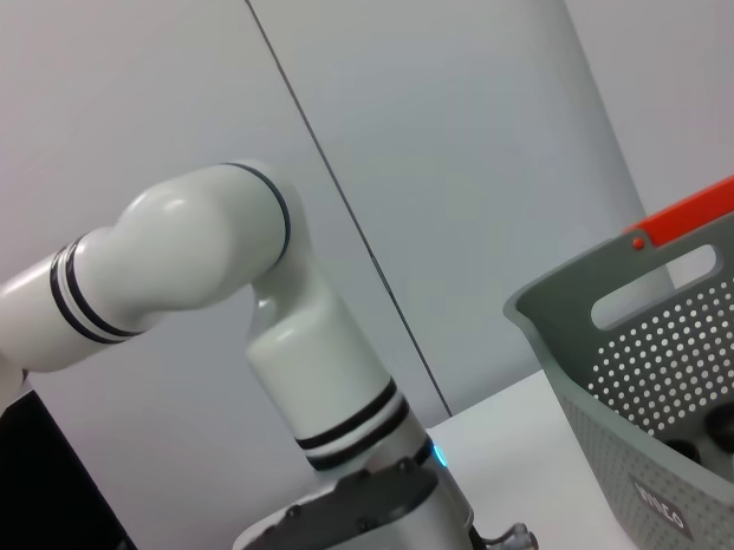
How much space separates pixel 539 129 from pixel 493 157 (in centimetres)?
5.9

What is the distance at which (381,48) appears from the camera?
75.6cm

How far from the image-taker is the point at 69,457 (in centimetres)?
92.9

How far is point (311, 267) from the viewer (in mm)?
421

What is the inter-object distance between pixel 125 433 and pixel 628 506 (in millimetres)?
564

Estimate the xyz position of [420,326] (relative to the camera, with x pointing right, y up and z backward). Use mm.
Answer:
(62, -60, -831)

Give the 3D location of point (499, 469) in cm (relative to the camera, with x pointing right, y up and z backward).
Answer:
(12.7, -18.7, -68.6)

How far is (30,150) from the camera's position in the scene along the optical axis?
739 millimetres

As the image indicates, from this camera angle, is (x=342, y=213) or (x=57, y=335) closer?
(x=57, y=335)

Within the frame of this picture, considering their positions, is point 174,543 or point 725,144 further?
point 174,543

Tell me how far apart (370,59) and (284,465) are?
47.0 cm

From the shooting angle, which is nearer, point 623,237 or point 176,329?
point 623,237

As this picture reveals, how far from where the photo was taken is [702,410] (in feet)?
1.901

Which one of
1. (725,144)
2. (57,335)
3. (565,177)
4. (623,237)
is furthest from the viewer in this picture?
(565,177)

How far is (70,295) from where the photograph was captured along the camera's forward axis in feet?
1.304

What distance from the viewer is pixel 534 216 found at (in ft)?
2.690

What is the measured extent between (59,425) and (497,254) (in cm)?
52.8

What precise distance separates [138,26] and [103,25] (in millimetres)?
34

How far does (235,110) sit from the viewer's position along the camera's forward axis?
75.2 centimetres

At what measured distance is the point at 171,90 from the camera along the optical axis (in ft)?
2.429

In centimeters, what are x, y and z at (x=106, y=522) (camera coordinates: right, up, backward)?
(-34.4, -32.8, -95.9)

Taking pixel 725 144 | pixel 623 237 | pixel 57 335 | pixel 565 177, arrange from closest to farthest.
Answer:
pixel 57 335
pixel 623 237
pixel 725 144
pixel 565 177

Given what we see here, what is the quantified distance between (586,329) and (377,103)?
1.152 feet
